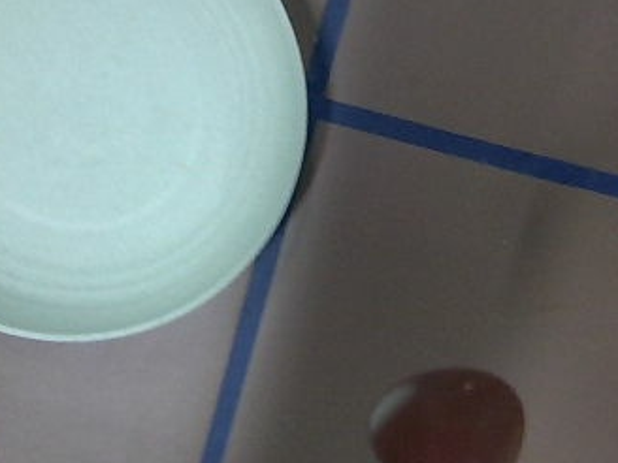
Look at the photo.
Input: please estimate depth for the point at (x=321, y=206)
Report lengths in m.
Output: That's 0.39 meters.
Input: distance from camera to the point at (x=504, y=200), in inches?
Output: About 15 inches from the camera.
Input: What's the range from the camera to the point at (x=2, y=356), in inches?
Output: It's roughly 16 inches from the lens.
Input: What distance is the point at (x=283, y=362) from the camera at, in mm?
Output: Depth: 407 millimeters.
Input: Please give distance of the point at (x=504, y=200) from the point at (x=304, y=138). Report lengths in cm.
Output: Around 10 centimeters, point to point.
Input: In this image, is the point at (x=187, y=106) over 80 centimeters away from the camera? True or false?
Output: False.
